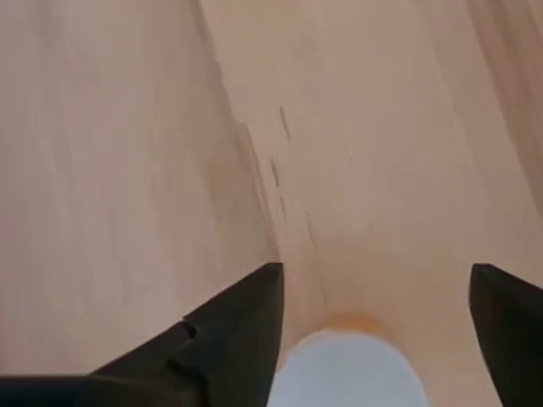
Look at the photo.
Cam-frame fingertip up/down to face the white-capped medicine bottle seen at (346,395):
down
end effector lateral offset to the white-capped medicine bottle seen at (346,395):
left 1cm
